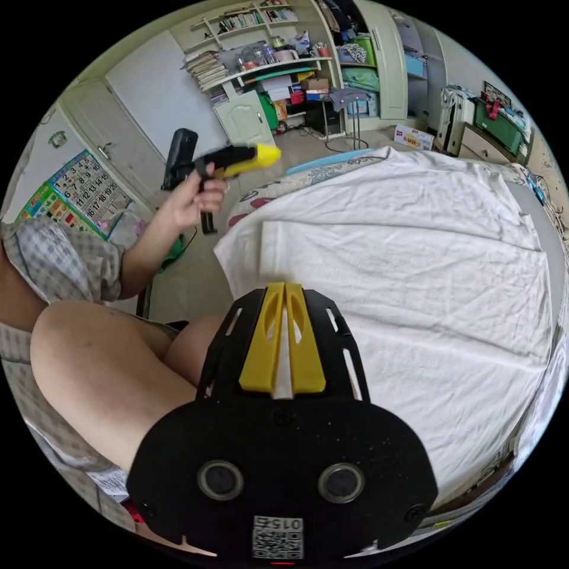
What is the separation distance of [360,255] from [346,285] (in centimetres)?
4.0

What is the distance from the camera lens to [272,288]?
115 millimetres

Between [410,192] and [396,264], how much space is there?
0.478ft

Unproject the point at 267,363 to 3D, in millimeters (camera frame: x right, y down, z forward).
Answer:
(-8, 32, 66)

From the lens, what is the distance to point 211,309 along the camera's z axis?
852 millimetres

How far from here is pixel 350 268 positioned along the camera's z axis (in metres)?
0.170

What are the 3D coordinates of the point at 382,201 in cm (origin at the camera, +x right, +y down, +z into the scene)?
(14.0, -12.5, 19.9)

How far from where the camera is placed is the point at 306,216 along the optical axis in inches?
8.54

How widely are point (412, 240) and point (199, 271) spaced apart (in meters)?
1.072

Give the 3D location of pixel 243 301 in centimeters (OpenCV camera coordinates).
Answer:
(-2.5, 0.9, 9.9)

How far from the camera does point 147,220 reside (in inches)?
42.10

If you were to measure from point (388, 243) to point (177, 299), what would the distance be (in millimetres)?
1154

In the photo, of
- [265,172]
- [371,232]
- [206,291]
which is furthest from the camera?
[265,172]

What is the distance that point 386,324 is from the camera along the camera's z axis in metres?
0.140

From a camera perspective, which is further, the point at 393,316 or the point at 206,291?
the point at 206,291

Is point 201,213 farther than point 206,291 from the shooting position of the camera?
No

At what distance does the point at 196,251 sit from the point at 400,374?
1228mm

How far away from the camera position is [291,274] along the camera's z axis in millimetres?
180

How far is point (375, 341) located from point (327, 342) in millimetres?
94

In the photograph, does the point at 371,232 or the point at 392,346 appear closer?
the point at 392,346

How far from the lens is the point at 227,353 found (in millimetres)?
69

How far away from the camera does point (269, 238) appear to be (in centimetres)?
19.8

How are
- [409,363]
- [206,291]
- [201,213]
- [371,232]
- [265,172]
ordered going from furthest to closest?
[265,172]
[206,291]
[201,213]
[371,232]
[409,363]
